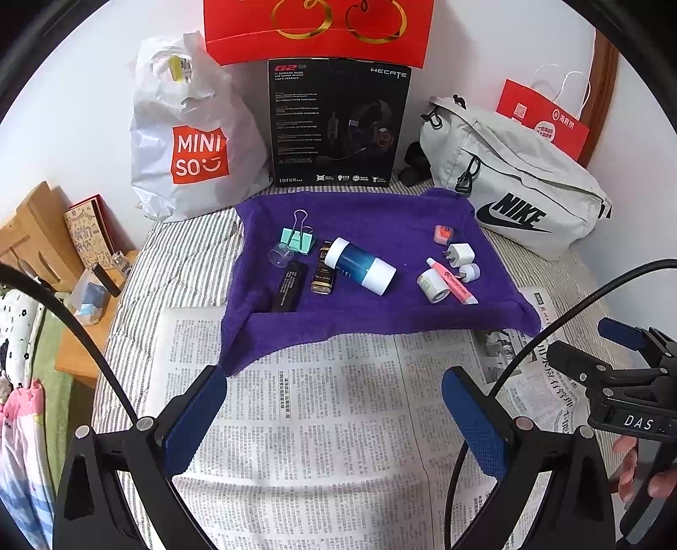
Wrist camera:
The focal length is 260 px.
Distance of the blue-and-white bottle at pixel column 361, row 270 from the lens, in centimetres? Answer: The blue-and-white bottle at pixel column 361, row 270 sits about 27.6 centimetres away.
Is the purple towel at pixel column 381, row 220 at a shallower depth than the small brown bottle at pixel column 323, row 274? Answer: no
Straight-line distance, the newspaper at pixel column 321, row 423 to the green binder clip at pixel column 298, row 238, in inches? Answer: Roughly 8.7 inches in a straight line.
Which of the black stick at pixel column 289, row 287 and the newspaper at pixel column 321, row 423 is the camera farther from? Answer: The black stick sits farther back.
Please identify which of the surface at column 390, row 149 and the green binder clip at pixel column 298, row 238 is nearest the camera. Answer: Going with the green binder clip at pixel column 298, row 238.
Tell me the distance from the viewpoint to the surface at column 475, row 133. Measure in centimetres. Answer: 29.9 centimetres, roughly.
